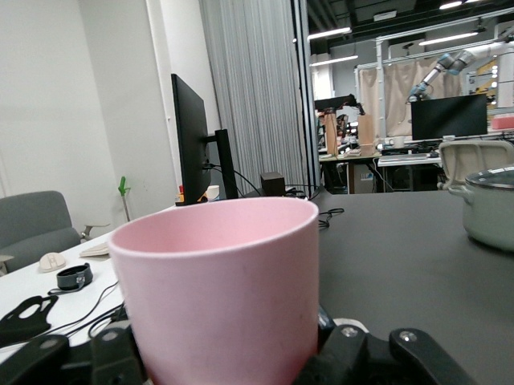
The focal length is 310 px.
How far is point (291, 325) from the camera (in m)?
0.091
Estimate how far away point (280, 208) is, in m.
0.135
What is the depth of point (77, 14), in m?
2.336
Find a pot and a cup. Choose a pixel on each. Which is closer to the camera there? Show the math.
Pot: at (490, 209), depth ≈ 62.6 cm
Cup: at (219, 289), depth ≈ 7.9 cm
Comparison: 7.9 < 62.6
Answer: cup
